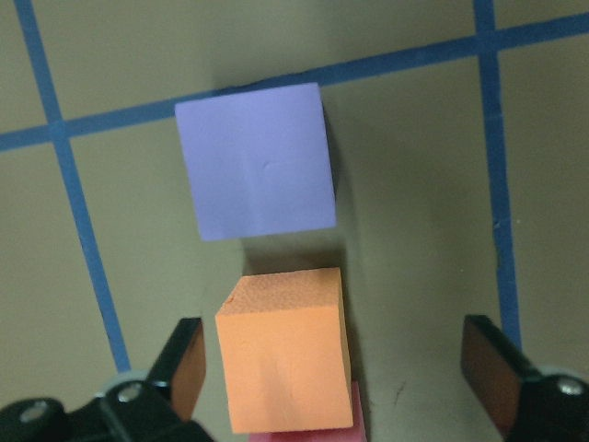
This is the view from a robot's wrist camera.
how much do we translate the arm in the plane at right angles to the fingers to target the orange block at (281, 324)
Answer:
left: 0.022 m, down: 0.018 m
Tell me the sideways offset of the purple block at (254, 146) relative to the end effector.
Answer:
left: 0.032 m
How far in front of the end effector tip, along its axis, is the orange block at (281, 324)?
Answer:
0.037 m
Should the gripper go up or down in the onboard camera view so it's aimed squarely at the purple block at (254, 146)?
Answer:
up
